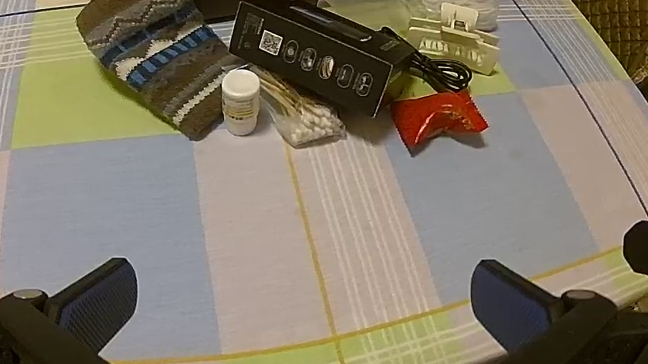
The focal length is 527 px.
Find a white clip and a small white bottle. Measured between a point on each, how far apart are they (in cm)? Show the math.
White clip: pixel (454, 35), depth ≈ 47.0 cm
Small white bottle: pixel (240, 102), depth ≈ 37.2 cm
Gap in the image plane ≈ 19.8 cm
Depth gap = 47.0 - 37.2 = 9.8 cm
Straight-line distance = √(gap in the image plane² + depth gap²) = √(19.8² + 9.8²) = 22.1 cm
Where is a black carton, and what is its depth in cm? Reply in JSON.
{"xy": [317, 52], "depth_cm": 38.6}
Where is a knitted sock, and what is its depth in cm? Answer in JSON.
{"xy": [151, 41], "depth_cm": 39.2}
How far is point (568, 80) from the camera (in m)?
0.450
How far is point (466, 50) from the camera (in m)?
0.463
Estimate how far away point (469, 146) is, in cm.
39.6
